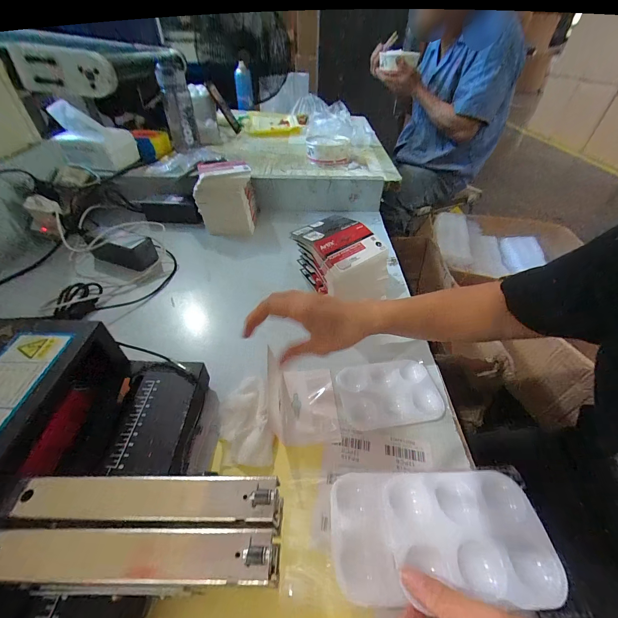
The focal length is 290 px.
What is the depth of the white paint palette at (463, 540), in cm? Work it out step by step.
Opposite edges: (331, 551), (556, 551)
Physical size ≈ 18.2 cm
Apparent size = 556 − 331 = 225 px
Distance = focal length × physical size / apparent size = 290 × 18.2 / 225 = 23.5 cm
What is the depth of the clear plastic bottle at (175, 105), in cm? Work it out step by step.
Opposite edges: (166, 59), (189, 150)
Physical size ≈ 26.6 cm
Apparent size = √((189 − 166)² + (150 − 59)²) = 94 px
Distance = focal length × physical size / apparent size = 290 × 26.6 / 94 = 82.1 cm
